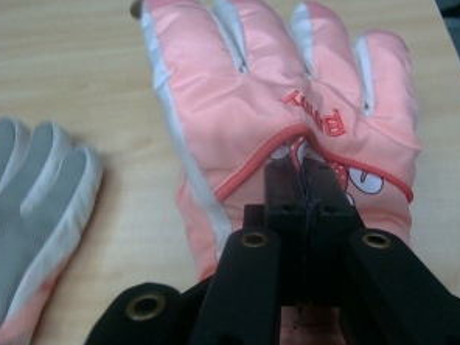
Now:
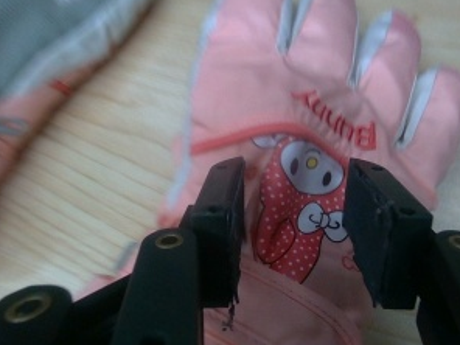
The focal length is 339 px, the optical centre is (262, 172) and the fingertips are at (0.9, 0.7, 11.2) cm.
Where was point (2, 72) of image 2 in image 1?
out of view
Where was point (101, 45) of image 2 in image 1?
[74, 235]
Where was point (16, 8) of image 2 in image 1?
out of view
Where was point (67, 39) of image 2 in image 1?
[45, 244]
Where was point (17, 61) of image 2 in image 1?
[9, 285]
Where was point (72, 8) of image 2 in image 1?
[39, 214]
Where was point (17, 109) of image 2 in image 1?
[15, 327]
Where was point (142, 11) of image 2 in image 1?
[97, 189]
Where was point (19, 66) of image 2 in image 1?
[12, 289]
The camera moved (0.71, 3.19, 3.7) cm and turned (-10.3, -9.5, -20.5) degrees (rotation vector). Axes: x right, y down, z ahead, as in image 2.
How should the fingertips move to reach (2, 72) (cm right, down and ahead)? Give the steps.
Match in image 1: out of view, so can't triangulate
Depth by eye ≈ 15.1 cm
Right of the camera = (x - centre x) × depth / focal length = (2 - 262) × 15.1 / 339 = -11.6 cm
Down from the camera = (y - centre y) × depth / focal length = (72 - 172) × 15.1 / 339 = -4.5 cm
From the fingertips = (right, down, depth) - fingertips = (-11.6, -4.5, 15.1) - (0.9, 0.7, 11.2) = (-12.5, -5.2, 3.9) cm
Would the fingertips close on that exact spot? no
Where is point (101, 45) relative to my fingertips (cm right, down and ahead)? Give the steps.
Match in image 1: (74, 235)
Lens distortion: small
With the camera's turn undone = (74, 235) rotated by (10.3, 9.5, 20.5) degrees = (142, 117)
Parallax in y = 117 - 45 = 72 px
Pixels from centre = 117 - 172 = -55 px
Depth = (focal length × move down - pixels from centre × move ahead) / parallax = (339 × 3.19 - (-55) × 3.7) / 72 = (1081.41 - (-203.5)) / 72 = 1284.91 / 72 = 17.8 cm
Right of the camera = (x - centre x) × depth / focal length = (101 - 262) × 17.8 / 339 = -8.5 cm
Down from the camera = (y - centre y) × depth / focal length = (45 - 172) × 17.8 / 339 = -6.7 cm
From the fingertips = (right, down, depth) - fingertips = (-8.5, -6.7, 17.8) - (0.9, 0.7, 11.2) = (-9.4, -7.4, 6.6) cm
Would the fingertips close on that exact spot? no
